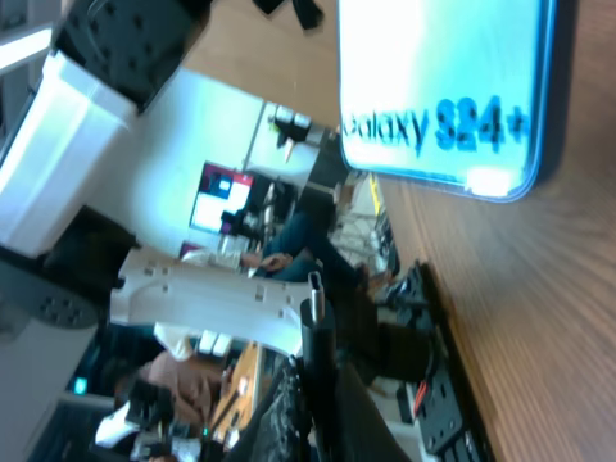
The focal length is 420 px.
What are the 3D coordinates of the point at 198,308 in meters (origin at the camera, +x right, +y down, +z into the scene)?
(-0.101, 0.072, 0.393)

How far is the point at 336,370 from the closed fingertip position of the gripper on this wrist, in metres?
0.012

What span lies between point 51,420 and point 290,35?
4899 mm

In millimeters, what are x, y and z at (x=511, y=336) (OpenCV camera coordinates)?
(193, 101, 384)

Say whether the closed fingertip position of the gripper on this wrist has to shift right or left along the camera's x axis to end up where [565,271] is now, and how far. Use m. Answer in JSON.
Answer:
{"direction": "right", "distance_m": 0.218}

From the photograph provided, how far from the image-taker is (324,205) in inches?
127.09

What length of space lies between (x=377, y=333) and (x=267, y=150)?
339.6cm

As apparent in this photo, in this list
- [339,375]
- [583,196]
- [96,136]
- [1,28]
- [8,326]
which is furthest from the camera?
[8,326]

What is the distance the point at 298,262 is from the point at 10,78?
322.4cm

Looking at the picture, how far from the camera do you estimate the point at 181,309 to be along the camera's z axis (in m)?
0.391

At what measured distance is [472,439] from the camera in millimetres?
374

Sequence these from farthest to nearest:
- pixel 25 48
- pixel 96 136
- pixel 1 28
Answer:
pixel 1 28 > pixel 25 48 > pixel 96 136

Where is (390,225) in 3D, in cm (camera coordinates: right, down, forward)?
(15.0, -1.1, 74.7)

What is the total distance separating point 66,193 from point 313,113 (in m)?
0.651

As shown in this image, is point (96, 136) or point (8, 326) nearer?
point (96, 136)

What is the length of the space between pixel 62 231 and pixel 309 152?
3.403m

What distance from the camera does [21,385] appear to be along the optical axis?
171.85 inches

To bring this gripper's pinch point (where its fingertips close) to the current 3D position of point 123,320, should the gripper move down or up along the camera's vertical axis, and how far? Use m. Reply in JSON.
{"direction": "down", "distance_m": 0.045}

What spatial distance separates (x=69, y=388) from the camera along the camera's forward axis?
4474 millimetres

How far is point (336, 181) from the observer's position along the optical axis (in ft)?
11.609

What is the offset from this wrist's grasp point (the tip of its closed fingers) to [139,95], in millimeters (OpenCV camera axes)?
(-100, -111, 146)

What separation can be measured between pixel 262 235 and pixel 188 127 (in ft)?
5.838

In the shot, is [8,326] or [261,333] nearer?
[261,333]

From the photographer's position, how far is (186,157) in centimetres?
389.6

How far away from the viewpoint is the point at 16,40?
296.8cm

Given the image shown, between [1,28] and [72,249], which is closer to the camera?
[72,249]

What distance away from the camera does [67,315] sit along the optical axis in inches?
14.36
